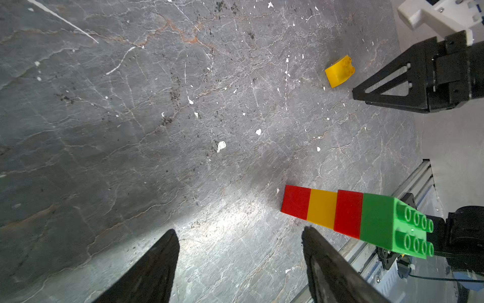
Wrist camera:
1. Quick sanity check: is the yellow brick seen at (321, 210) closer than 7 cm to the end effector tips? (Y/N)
N
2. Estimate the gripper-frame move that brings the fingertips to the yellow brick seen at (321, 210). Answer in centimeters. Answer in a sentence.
The fingertips will meet the yellow brick seen at (321, 210) after a gripper-frame move of 7.6 cm right, 3.7 cm down and 5.4 cm forward.
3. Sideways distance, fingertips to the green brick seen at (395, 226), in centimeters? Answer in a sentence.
For the fingers to line up with the green brick seen at (395, 226), the hand should shift 9.9 cm right.
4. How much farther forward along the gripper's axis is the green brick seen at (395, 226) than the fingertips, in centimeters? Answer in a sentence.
Only counting the approach direction, the green brick seen at (395, 226) is forward of the fingertip plane by 1.2 cm.
